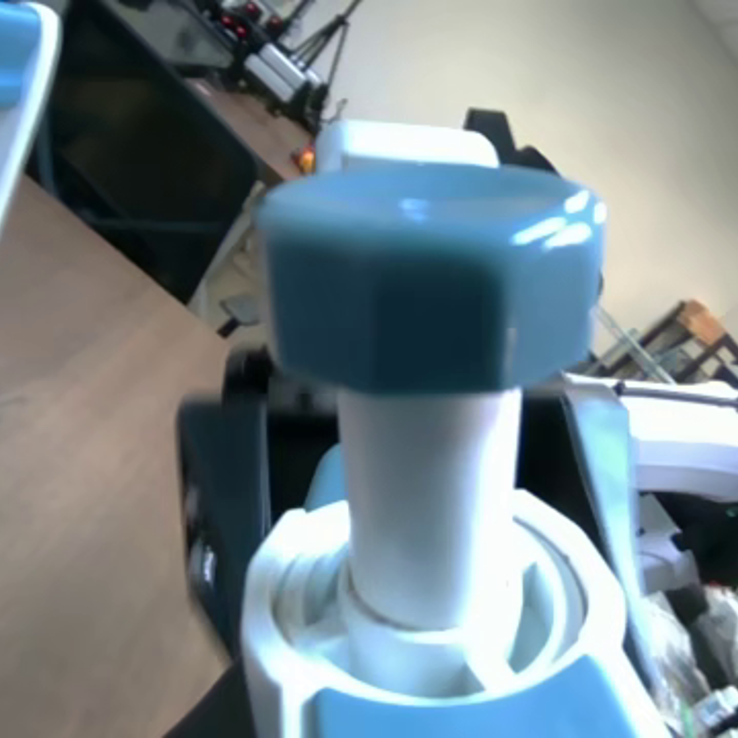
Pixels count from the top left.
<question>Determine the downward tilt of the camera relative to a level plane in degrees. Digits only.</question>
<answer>18</answer>
